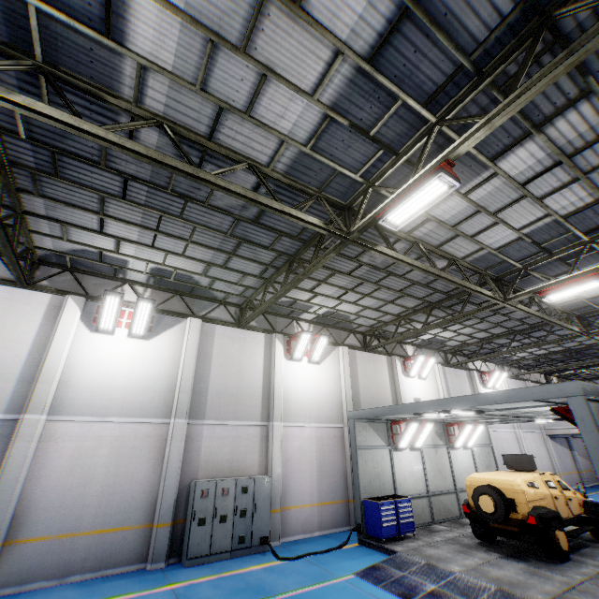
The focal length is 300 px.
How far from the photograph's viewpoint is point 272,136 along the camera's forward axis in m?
6.36

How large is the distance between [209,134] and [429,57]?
4.32 m

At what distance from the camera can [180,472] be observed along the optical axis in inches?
400

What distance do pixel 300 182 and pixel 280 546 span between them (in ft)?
40.2

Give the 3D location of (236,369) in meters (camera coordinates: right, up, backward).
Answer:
(-2.68, -2.96, -12.71)

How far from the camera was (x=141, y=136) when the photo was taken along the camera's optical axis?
634 centimetres

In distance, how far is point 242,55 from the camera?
16.3ft

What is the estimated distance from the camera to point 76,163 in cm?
693

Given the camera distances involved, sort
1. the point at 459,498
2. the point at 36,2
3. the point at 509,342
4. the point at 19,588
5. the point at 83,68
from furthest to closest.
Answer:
1. the point at 509,342
2. the point at 459,498
3. the point at 19,588
4. the point at 83,68
5. the point at 36,2

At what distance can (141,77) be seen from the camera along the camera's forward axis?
17.5 feet

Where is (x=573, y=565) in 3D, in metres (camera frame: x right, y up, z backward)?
(7.55, -7.34, -8.26)

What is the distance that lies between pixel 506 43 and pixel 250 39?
4199 mm

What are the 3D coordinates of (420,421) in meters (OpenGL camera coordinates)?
(5.18, -5.22, -12.79)

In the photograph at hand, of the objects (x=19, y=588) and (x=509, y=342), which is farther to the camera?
(x=509, y=342)

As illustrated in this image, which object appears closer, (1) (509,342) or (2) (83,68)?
(2) (83,68)

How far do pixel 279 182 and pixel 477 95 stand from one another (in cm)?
431

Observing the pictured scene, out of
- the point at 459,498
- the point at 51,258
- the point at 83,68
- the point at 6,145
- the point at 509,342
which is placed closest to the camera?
the point at 83,68

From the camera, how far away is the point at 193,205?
26.8ft

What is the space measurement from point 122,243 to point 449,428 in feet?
55.7

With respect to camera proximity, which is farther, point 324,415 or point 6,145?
point 324,415

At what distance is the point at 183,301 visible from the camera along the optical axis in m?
12.6

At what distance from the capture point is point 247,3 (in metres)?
4.44

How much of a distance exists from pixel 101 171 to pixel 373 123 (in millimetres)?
6357
